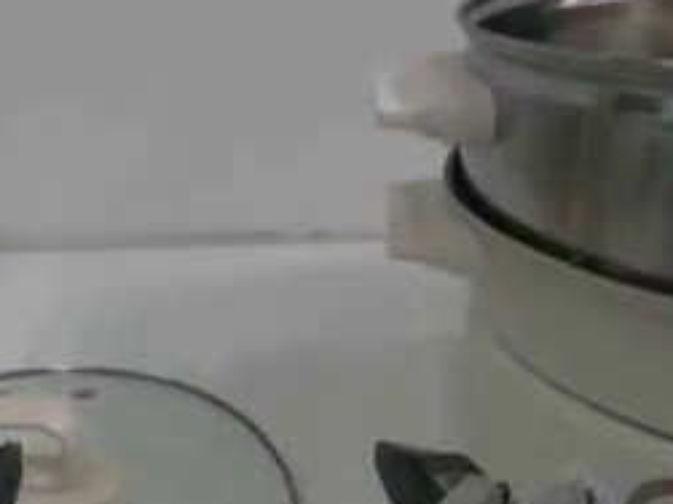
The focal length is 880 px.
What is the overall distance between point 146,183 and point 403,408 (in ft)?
1.020

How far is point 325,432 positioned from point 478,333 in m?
0.125

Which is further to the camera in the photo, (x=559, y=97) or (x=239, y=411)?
(x=239, y=411)

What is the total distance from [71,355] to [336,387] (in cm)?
17.5

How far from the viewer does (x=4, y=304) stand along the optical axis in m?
0.620

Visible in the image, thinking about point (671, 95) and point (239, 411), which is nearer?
point (671, 95)

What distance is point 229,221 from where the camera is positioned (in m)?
0.721

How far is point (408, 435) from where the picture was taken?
0.485 meters

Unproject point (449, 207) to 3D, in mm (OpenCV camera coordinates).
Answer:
(45, -19, 388)

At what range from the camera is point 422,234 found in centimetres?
39.2

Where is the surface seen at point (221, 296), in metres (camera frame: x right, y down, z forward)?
(-0.084, 0.032, 0.631)

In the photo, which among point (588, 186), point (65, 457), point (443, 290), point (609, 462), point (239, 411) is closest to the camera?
point (588, 186)

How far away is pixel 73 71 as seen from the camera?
66.7cm

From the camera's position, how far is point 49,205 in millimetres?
707

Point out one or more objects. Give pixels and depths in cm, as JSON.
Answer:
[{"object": "cover", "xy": [167, 462], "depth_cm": 44.5}]

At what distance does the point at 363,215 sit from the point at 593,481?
403 mm

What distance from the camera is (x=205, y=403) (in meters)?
0.495

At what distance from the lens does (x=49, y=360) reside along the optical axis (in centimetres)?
54.9
